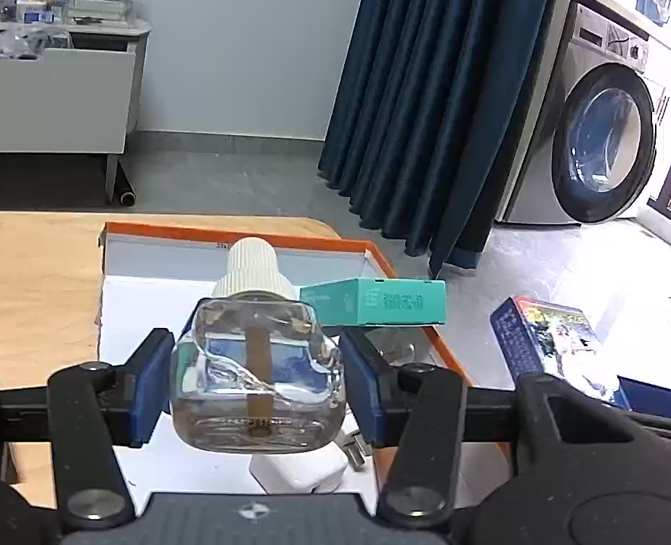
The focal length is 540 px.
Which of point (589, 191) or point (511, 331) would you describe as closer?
point (511, 331)

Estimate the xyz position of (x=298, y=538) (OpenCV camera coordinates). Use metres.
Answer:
(-0.003, 0.031, 0.058)

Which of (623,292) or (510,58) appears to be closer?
(510,58)

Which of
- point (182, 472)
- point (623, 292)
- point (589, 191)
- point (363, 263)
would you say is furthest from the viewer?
point (623, 292)

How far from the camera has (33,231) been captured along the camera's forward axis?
0.43 m

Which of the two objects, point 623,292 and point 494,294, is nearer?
point 494,294

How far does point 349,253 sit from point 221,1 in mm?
1311

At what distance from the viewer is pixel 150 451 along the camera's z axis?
0.28 m

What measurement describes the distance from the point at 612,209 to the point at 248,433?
4.999 feet

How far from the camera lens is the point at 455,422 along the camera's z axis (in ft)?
0.28

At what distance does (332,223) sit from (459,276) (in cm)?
38.9

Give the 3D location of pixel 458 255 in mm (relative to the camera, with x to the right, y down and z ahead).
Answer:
(324, -42, 1404)

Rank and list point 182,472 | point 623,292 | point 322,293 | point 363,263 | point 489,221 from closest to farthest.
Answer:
point 182,472 < point 322,293 < point 363,263 < point 489,221 < point 623,292

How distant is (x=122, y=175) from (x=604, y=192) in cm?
138.4

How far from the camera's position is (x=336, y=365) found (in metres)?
0.14

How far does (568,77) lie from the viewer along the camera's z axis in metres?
1.62

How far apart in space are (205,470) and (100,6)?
50.58 inches

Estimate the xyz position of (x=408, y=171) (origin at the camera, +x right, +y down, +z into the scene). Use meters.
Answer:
(0.198, -0.266, 1.431)

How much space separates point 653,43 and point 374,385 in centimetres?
234.2

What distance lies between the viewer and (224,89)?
5.398ft

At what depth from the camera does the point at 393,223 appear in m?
1.51

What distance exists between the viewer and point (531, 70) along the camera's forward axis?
3.909ft

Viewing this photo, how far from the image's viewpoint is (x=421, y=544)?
57mm
